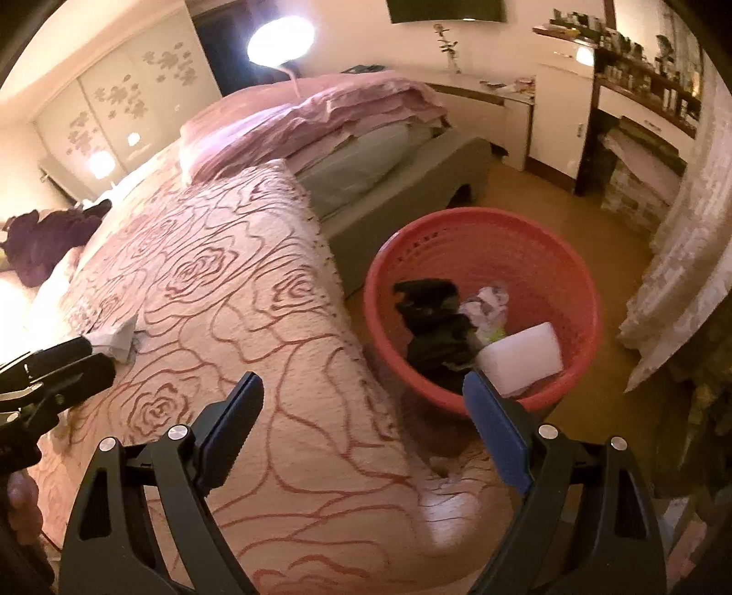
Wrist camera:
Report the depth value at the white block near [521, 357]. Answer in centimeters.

approx. 20 cm

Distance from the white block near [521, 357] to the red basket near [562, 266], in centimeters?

approx. 10 cm

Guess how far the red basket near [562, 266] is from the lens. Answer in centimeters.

approx. 22 cm

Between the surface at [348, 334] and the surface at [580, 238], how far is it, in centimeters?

approx. 115 cm

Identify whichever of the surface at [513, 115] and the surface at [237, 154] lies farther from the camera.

the surface at [513, 115]

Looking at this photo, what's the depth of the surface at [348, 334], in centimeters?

approx. 20 cm

